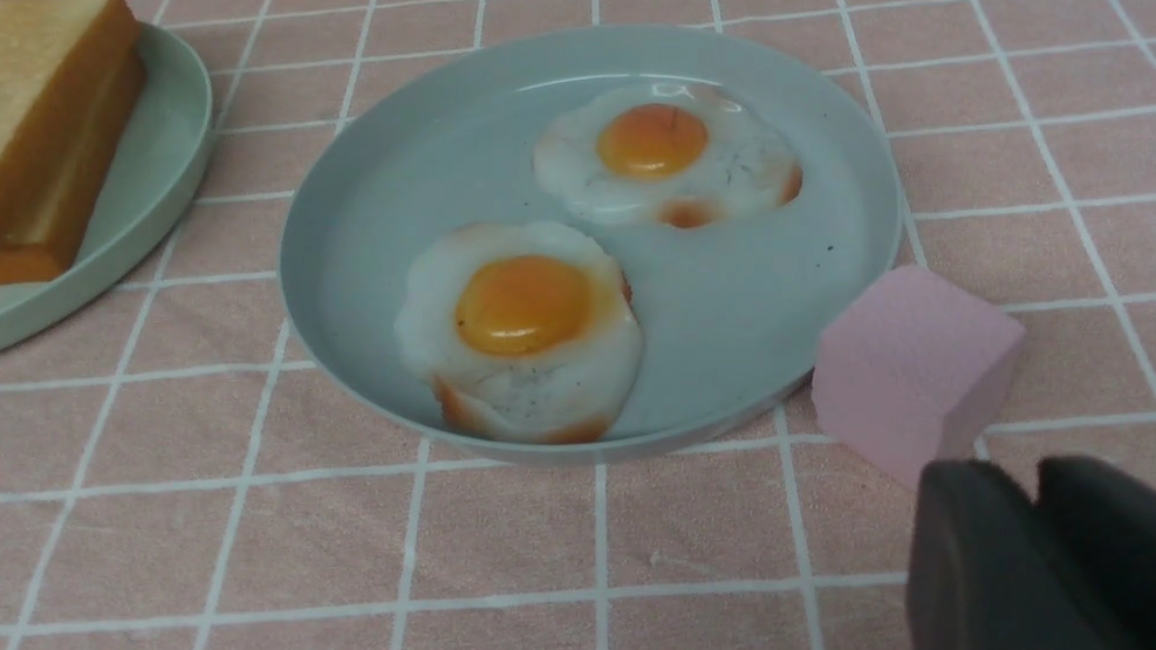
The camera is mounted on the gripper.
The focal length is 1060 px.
need width of the small pink block
[mm]
That'd be about 46 millimetres.

Measure the straight-line distance from the fried egg at x=517, y=329 to the small pink block at x=918, y=349. [mm]
Around 109 millimetres.

Please work out how wide the fried egg at x=517, y=329 is. [mm]
Close to 71 millimetres.

Which is nearer in depth, the small pink block or the fried egg at x=517, y=329?
The small pink block, I think.

